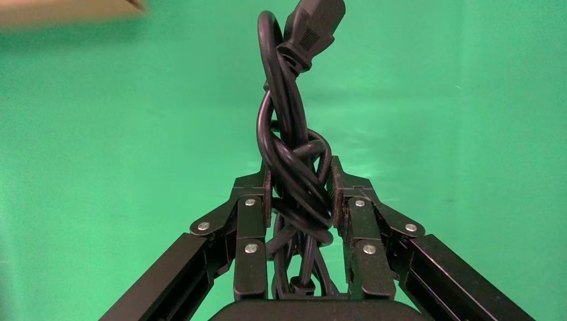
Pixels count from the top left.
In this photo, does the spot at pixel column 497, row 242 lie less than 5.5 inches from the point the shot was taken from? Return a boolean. False
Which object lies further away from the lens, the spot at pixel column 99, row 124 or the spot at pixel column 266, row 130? The spot at pixel column 99, row 124
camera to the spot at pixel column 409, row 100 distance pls 11.0 inches
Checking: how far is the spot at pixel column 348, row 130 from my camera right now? 11.3 inches
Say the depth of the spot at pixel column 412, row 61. 10.8 inches
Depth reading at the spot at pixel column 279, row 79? 5.3 inches
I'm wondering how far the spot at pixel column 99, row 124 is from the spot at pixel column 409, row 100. 12.3 inches
